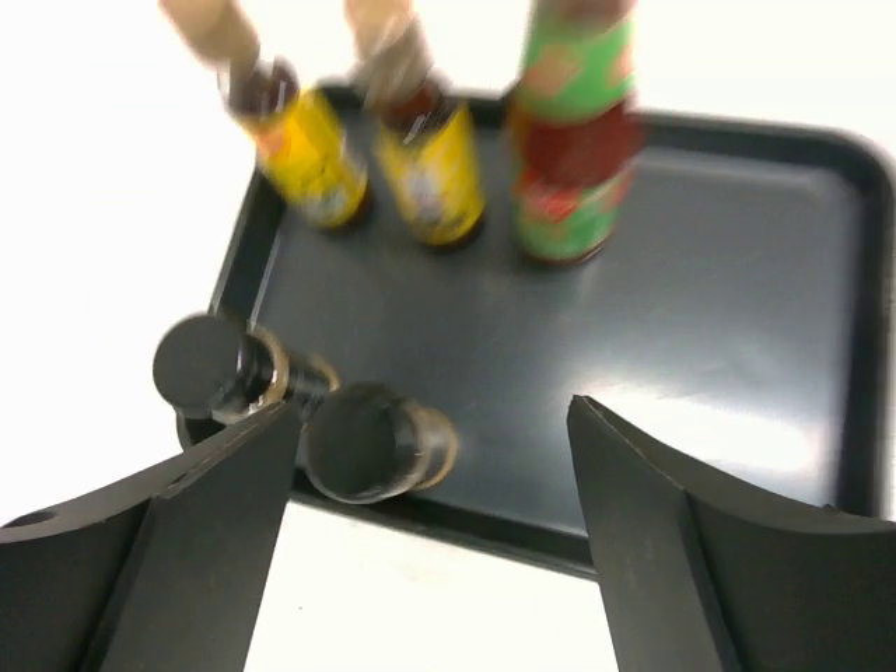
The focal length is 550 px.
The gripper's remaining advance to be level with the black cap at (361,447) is 15 millimeters.
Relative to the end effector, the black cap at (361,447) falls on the left.
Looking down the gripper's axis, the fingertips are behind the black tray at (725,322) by 111 millimeters.
